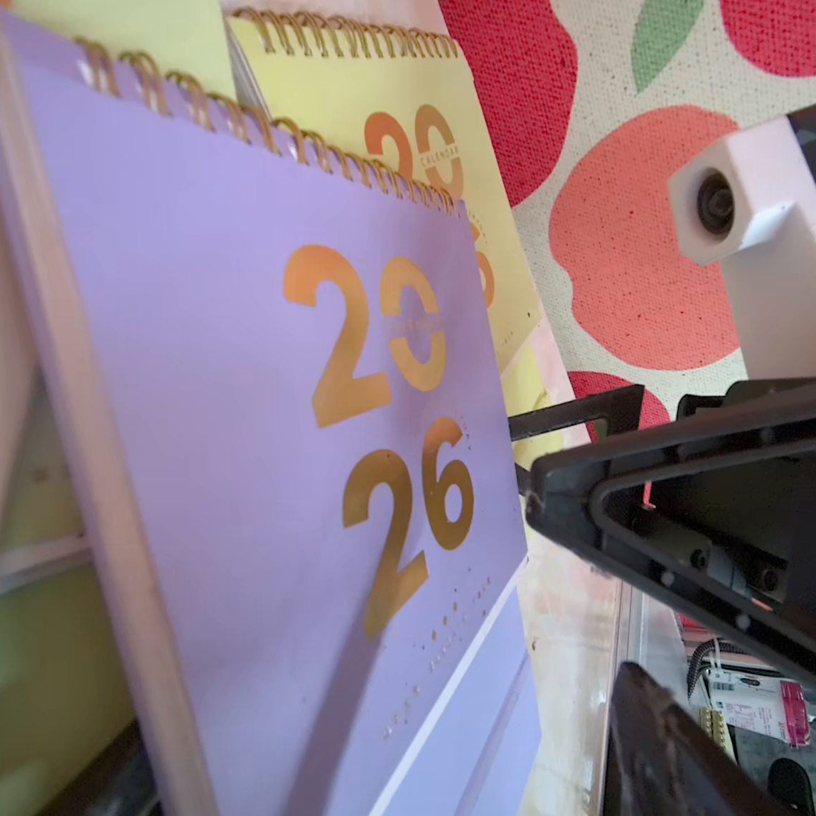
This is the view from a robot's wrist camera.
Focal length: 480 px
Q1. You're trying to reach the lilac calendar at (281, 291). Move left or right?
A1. left

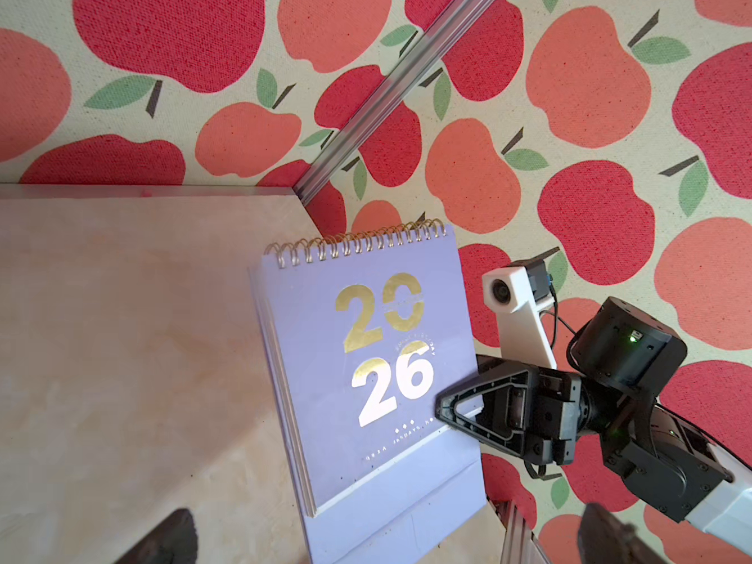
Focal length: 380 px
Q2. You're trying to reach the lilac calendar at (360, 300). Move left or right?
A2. left

